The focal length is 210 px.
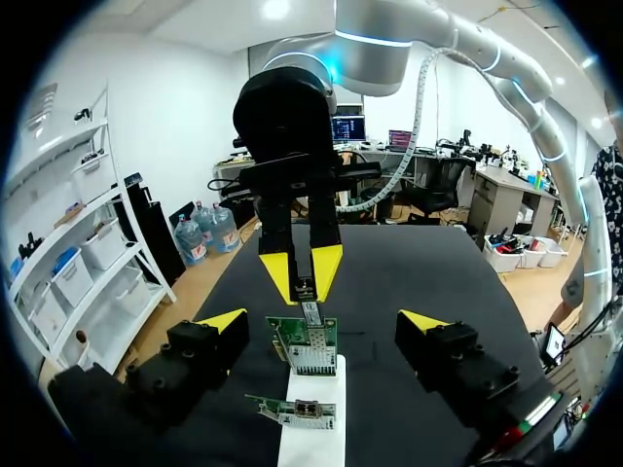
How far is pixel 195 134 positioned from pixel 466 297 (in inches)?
110.26

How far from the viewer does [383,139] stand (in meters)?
2.508

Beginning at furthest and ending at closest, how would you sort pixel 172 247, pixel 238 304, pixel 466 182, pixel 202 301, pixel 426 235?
pixel 466 182 → pixel 172 247 → pixel 202 301 → pixel 426 235 → pixel 238 304

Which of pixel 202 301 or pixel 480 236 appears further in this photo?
pixel 480 236

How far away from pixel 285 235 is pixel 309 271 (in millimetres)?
319

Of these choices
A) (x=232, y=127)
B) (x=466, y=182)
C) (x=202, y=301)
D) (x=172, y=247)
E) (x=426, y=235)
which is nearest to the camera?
(x=426, y=235)

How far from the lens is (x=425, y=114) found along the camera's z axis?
2.170 m

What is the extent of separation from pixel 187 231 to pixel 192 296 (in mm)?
606

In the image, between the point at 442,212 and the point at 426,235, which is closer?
the point at 426,235

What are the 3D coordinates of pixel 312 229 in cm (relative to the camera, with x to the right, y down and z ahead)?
(-0.6, -0.6, 14.1)

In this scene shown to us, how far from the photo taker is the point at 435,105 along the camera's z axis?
2.053 metres

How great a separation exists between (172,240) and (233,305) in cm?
160.3

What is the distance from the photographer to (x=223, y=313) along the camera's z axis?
35.2 cm

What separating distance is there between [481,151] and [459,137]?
1.016 metres

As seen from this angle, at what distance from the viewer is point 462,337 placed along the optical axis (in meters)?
0.062

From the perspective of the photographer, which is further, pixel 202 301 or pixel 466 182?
pixel 466 182

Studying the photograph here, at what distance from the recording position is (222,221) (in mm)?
1746

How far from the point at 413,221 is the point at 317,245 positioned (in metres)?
2.194

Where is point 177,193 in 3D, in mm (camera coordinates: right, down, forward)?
(-1600, -500, 1840)

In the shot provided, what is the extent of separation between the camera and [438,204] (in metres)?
1.595

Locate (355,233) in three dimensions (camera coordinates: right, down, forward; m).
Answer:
(0.099, -0.014, 0.580)

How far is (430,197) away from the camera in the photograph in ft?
5.150

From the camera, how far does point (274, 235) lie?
144 mm
